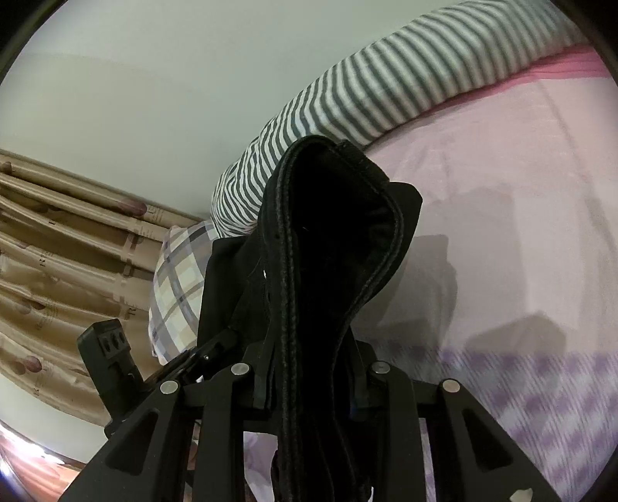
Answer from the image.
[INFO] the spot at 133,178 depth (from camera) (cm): 66
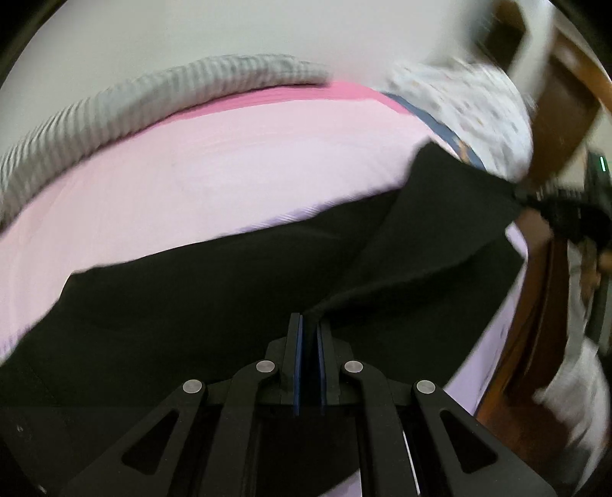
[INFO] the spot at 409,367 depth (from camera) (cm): 15
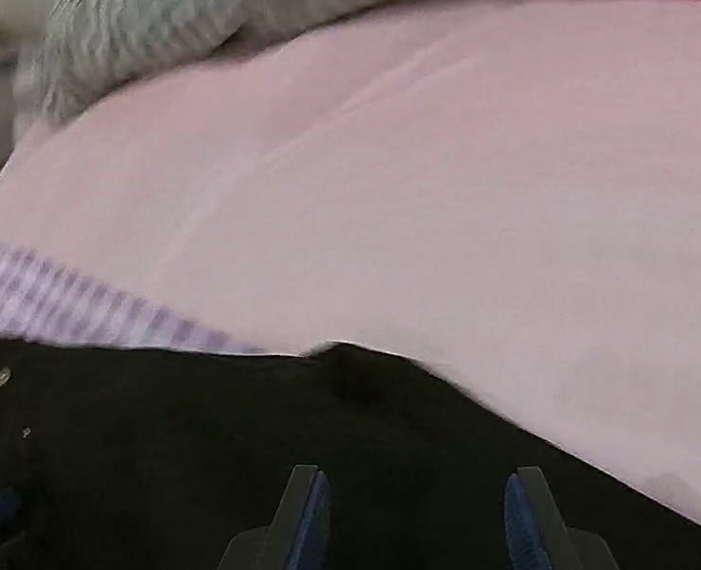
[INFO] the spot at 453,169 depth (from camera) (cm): 26
